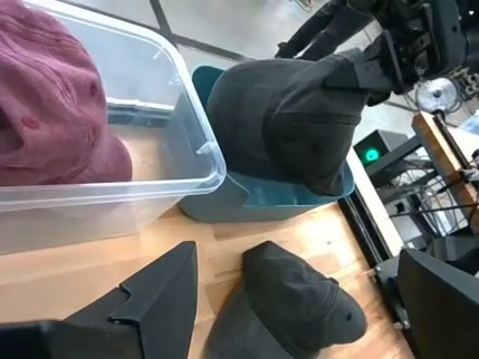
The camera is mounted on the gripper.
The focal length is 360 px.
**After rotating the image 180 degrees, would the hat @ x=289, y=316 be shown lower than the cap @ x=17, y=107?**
no

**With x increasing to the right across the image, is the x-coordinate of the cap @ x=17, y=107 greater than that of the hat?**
no

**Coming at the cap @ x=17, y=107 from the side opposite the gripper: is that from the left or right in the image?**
left

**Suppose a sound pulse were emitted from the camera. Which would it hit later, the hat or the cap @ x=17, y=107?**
the hat

